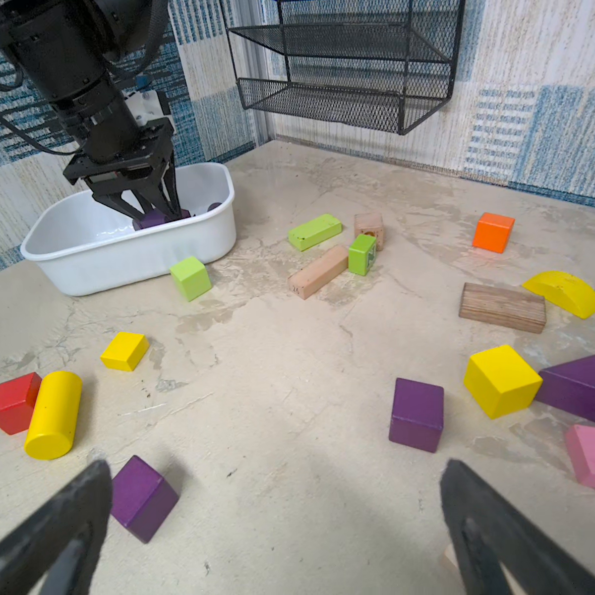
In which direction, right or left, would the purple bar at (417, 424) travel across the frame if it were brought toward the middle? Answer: Left.
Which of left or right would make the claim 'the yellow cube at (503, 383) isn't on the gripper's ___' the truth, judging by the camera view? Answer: Left.
